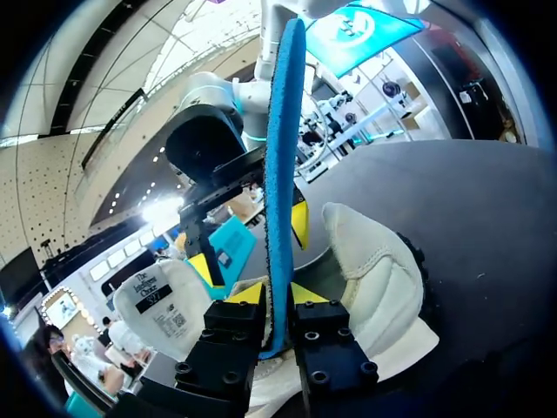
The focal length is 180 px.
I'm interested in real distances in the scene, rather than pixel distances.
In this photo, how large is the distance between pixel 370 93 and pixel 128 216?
813.4cm

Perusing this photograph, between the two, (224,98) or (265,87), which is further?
(265,87)

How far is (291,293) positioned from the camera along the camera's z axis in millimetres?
101

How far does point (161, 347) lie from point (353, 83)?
192.04 inches

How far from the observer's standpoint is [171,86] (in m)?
4.455

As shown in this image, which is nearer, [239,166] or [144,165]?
[239,166]

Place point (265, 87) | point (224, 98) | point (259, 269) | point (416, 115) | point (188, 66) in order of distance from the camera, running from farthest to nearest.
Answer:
1. point (188, 66)
2. point (416, 115)
3. point (259, 269)
4. point (265, 87)
5. point (224, 98)

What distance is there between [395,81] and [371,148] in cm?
292.7

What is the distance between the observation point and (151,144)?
5047 mm

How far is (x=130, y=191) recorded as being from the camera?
5.015m

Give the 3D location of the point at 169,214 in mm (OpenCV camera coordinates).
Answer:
(-3798, 46, 5700)

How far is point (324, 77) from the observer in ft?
14.179

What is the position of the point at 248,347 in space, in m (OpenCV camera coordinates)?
(-0.012, 0.054, 0.060)

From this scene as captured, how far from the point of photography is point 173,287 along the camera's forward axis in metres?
0.134

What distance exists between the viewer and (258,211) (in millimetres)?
2120

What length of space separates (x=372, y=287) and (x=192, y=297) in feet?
0.468

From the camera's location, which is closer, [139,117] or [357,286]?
[357,286]

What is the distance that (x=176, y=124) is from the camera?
0.425ft

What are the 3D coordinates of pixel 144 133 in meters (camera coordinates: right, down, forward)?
(-4.657, -2.786, 4.751)

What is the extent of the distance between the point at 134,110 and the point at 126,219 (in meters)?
3.956

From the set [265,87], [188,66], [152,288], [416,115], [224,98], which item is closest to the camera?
[152,288]

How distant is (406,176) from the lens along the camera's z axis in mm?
290

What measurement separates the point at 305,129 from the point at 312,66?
3654 millimetres
